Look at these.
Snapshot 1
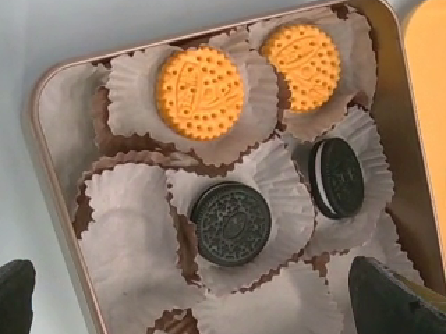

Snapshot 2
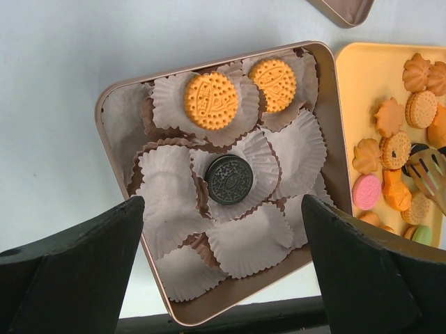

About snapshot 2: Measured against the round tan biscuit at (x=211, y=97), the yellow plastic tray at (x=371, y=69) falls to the right in the image.
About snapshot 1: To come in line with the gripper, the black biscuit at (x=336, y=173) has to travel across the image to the left.
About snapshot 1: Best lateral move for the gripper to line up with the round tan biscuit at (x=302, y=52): right.
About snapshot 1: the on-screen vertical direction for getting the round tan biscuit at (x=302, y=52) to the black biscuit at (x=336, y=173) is down
